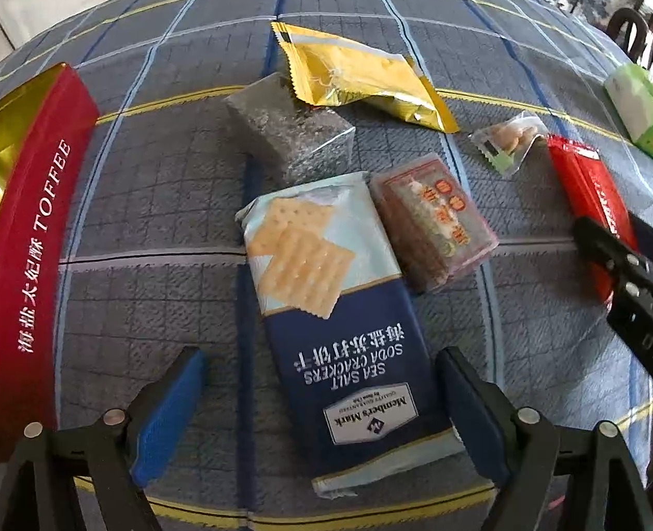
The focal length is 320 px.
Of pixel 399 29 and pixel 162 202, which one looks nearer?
pixel 162 202

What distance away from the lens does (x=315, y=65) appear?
0.429 feet

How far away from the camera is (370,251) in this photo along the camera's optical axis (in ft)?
0.381

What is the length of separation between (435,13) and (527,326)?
0.951 ft

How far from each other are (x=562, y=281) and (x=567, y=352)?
0.120 ft

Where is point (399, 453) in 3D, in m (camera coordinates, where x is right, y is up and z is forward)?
(0.025, -0.065, 0.094)

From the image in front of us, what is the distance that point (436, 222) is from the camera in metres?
0.116

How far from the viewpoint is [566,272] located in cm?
13.4

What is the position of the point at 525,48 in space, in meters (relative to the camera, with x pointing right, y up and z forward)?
(0.199, 0.214, 0.217)

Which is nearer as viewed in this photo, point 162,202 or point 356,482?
point 356,482

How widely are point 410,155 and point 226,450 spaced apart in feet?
0.521

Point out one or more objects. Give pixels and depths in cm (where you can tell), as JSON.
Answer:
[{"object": "blue soda cracker pack", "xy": [337, 326], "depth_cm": 10.7}, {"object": "yellow packet", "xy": [363, 77], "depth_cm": 13.8}, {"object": "grey seed block", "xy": [286, 128], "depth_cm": 12.4}, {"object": "small clear biscuit packet", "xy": [509, 144]}, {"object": "pink packet", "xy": [431, 222], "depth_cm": 11.6}]

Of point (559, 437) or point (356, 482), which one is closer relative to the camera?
point (559, 437)

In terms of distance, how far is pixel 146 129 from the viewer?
0.160 m

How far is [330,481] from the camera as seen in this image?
94 mm

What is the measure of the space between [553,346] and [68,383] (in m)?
0.230

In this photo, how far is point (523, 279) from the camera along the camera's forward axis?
5.19 inches

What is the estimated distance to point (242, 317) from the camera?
12.2 cm
